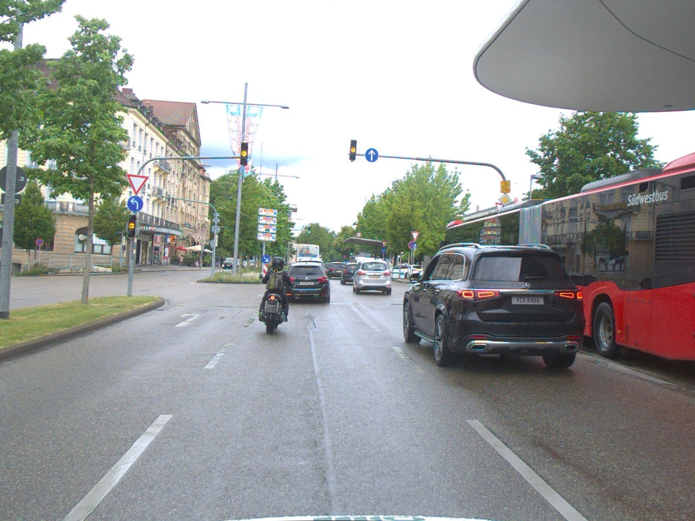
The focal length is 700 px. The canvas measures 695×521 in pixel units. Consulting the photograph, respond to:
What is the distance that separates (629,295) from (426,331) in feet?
11.2

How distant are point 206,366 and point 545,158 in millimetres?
38074

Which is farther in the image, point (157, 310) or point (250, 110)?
point (250, 110)

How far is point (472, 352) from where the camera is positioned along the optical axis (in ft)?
31.7

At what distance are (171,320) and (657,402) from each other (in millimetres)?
12152

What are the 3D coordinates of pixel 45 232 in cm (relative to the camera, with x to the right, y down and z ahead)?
(-2640, -236, 6077)

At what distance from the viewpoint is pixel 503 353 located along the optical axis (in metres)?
9.54

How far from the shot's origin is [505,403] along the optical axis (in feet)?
25.7

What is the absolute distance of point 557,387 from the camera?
8.89 m

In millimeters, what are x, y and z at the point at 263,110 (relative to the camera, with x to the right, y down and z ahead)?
(-6002, -10291, 50246)

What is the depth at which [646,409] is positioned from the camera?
761 centimetres

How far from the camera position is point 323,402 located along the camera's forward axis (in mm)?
7661

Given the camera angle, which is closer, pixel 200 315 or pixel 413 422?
pixel 413 422

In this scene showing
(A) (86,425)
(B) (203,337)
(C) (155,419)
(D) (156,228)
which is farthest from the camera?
(D) (156,228)

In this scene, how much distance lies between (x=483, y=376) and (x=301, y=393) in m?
2.88

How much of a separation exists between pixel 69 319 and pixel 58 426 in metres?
9.53

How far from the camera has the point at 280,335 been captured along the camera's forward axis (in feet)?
47.6

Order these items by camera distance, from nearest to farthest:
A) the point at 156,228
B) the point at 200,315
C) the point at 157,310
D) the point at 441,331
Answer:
the point at 441,331 < the point at 200,315 < the point at 157,310 < the point at 156,228

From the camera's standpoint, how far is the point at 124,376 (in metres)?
8.94

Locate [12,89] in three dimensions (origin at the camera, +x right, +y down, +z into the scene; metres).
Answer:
(-6.04, -2.93, 12.48)

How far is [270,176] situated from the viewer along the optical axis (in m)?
75.3

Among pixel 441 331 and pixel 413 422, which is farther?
pixel 441 331

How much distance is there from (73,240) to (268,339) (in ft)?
200
